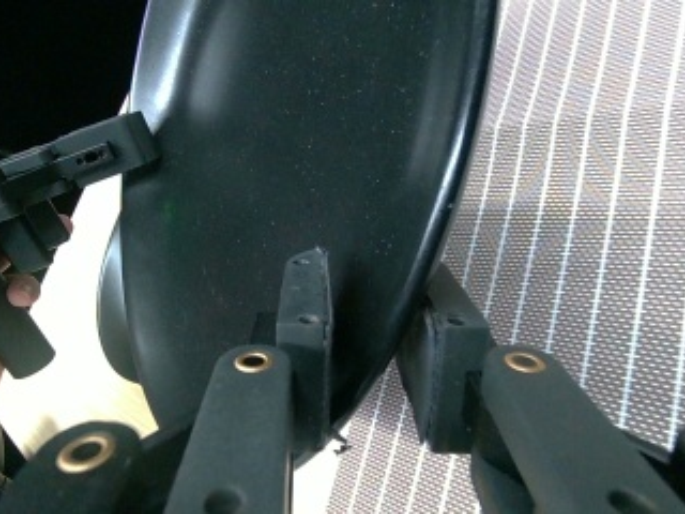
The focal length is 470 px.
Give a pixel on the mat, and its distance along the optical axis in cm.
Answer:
(638, 215), 17.1 cm

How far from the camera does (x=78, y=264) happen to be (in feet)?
1.575

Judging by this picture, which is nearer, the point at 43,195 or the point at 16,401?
the point at 43,195

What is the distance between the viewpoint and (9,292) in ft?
0.740

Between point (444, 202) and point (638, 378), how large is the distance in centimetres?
11.8

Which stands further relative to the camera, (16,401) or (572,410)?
(16,401)

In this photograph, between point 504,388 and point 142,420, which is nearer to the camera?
point 504,388

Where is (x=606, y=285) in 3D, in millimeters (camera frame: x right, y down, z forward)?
(93, 10, 169)

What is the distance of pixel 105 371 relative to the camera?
0.364 metres

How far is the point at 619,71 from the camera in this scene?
195 mm

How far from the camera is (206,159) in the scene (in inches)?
7.81

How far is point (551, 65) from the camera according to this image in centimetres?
21.6

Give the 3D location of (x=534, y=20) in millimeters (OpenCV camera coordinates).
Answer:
(93, -116, 231)

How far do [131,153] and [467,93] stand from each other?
17.4 centimetres

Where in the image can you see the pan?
(296, 150)

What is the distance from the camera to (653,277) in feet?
0.529

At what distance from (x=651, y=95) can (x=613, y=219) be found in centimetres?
5.3

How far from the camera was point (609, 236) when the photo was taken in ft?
0.572

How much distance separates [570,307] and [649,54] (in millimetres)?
107
